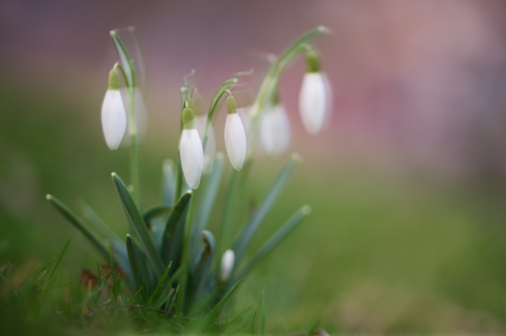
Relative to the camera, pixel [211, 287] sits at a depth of 14.3 centimetres.
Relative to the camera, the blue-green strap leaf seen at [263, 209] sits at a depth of 14.9 centimetres.
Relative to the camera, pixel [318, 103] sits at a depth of 13.6 centimetres.
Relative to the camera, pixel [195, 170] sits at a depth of 10.7 centimetres.
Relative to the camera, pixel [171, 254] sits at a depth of 12.9 centimetres.
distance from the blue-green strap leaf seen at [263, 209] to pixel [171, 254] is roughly 3.9 centimetres
